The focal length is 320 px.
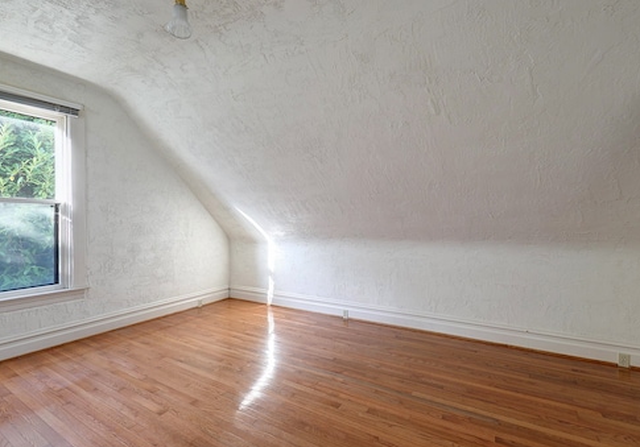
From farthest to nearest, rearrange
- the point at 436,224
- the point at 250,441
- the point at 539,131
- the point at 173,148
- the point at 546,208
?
the point at 173,148 > the point at 436,224 > the point at 546,208 > the point at 539,131 > the point at 250,441

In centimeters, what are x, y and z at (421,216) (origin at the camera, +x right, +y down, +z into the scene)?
(100, -5, 307)

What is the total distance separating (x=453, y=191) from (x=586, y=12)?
137 cm

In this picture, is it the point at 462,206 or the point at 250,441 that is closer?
the point at 250,441

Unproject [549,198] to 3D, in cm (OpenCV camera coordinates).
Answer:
(181, -19, 246)

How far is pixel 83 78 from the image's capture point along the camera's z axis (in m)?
3.17

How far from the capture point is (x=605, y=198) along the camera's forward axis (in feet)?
7.57

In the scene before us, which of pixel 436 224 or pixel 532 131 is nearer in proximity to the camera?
pixel 532 131

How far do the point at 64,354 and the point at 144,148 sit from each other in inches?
89.6

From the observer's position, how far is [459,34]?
1884 mm

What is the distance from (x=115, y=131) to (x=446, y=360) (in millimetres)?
4049

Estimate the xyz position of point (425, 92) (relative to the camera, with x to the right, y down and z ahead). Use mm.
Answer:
(723, -878, 2192)

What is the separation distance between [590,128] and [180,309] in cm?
453

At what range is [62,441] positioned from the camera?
1678 millimetres

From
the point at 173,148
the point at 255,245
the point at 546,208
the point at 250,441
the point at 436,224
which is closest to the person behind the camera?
the point at 250,441

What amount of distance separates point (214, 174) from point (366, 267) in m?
2.09

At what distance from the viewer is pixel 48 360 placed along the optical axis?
270 cm

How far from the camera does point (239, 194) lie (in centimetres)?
388

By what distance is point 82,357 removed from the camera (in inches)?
108

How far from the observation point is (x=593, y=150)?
210 centimetres

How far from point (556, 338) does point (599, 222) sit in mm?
1077

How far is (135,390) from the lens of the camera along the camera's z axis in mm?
2178

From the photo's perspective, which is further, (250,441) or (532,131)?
(532,131)
